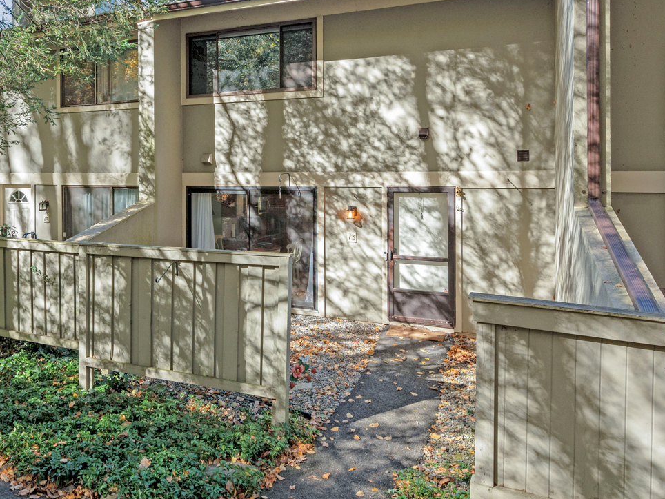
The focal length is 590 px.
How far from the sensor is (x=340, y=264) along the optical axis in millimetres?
9963

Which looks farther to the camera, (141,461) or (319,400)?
(319,400)

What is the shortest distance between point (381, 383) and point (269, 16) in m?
6.02

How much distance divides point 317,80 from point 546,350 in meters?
6.61

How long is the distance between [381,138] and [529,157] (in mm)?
2066

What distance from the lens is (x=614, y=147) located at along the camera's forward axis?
834cm

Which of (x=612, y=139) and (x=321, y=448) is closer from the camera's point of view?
(x=321, y=448)

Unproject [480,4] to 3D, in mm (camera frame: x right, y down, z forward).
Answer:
(2052, -3595, 8933)

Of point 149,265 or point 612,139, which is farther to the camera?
point 612,139

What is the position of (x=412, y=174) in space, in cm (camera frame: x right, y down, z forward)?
(113, -119, 948)

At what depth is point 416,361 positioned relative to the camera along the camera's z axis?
829cm

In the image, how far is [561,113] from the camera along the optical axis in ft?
27.4

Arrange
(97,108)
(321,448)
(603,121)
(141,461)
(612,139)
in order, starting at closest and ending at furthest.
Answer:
(141,461), (321,448), (603,121), (612,139), (97,108)

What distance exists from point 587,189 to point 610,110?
1.72 m

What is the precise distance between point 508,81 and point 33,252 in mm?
6997

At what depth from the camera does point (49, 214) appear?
35.1 ft

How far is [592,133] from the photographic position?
23.1ft

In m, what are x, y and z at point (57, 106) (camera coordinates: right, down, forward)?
(-5.37, -2.79, 10.41)

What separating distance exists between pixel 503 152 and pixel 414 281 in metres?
2.31

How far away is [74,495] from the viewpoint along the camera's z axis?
4531mm

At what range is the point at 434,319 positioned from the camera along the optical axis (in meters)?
9.70

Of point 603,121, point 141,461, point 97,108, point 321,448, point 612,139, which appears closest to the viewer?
point 141,461

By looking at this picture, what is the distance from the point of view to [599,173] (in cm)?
722
